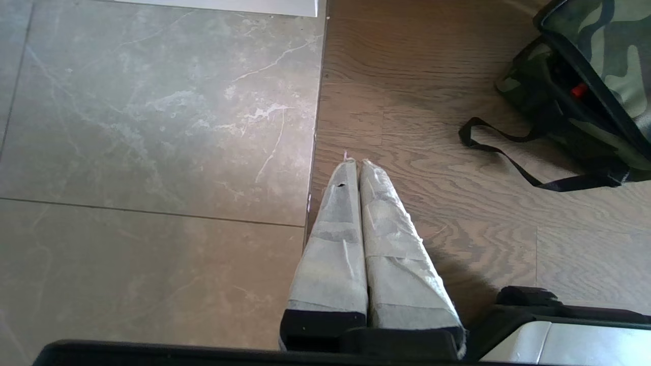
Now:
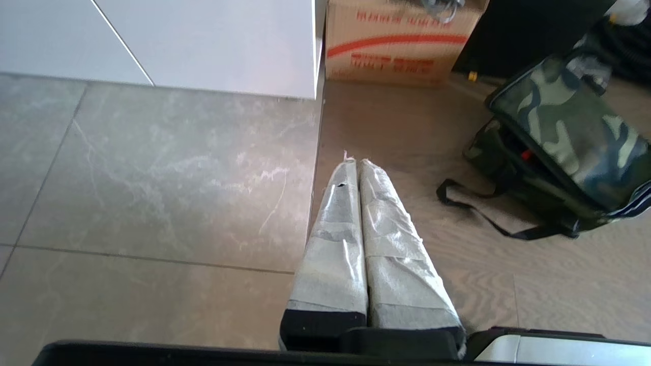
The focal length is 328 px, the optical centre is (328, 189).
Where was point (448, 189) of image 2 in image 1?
[473, 129]
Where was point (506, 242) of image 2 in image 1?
[534, 191]
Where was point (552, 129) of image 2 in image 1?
[620, 57]
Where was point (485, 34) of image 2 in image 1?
out of view
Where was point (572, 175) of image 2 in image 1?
[636, 118]
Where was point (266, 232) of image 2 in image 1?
[264, 180]
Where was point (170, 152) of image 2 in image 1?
[147, 86]
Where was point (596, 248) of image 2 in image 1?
[636, 197]
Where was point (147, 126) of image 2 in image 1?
[117, 54]
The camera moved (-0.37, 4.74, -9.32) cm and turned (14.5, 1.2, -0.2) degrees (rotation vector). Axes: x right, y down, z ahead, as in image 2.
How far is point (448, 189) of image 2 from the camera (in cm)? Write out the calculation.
Same point in image 1: (473, 129)
Lens distortion: small
Without the rotation = (473, 129) rotated by (-14.5, -1.2, 0.2) degrees = (463, 213)
Shift in y = 213 - 189 = 24 px
Pixels from centre = 213 - 189 = 24 px
Depth = (focal length * move down - pixels from centre * move ahead) / shift = (328 * 4.74 - 24 * (-9.32)) / 24 = (1554.72 - (-223.68)) / 24 = 1778.4 / 24 = 74.1 cm
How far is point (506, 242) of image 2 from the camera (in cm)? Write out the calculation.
Same point in image 1: (534, 191)
Lens distortion: small
Without the rotation = (534, 191) rotated by (-14.5, -1.2, 0.2) degrees = (531, 276)
Shift in y = 276 - 242 = 34 px
Pixels from centre = 276 - 189 = 87 px
Depth = (focal length * move down - pixels from centre * move ahead) / shift = (328 * 4.74 - 87 * (-9.32)) / 34 = (1554.72 - (-810.84)) / 34 = 2365.56 / 34 = 69.6 cm
